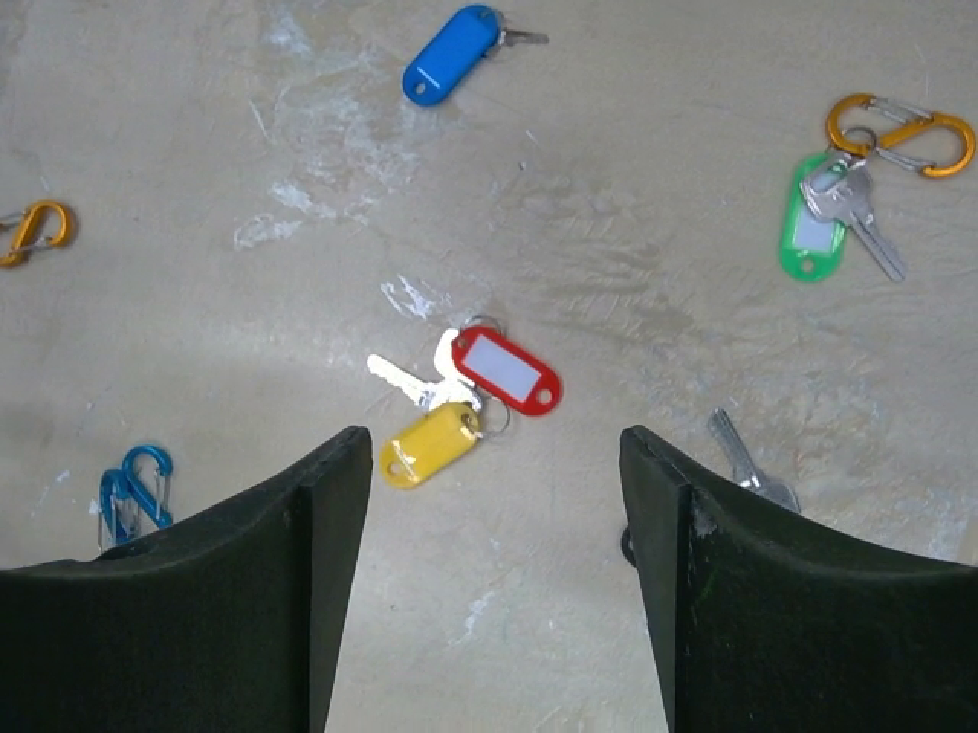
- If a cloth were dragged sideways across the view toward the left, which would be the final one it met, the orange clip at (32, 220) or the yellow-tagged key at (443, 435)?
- The orange clip
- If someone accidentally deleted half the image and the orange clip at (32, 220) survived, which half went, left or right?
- Right
